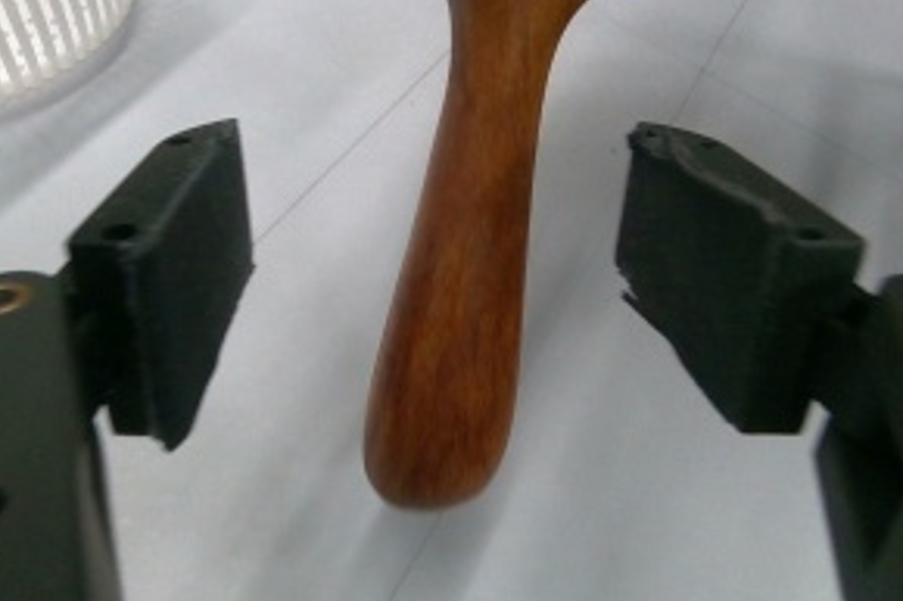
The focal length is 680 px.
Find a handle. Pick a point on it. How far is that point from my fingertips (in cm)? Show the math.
Where the fingertips would meet: at (419, 207), depth ≈ 10.8 cm
Handle: at (446, 369), depth ≈ 11.9 cm
Ahead = object depth − fingertip depth = 11.9 − 10.8 = 1.1 cm
Right of the fingertips ≈ 0.5 cm
Down from the fingertips ≈ 2.8 cm
Straight-line distance = √(ahead² + right² + down²) = √(1.1² + 0.5² + 2.8²) = 3.0 cm
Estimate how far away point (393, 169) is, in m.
0.242
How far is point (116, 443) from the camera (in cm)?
17.8
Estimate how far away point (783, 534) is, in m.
0.194
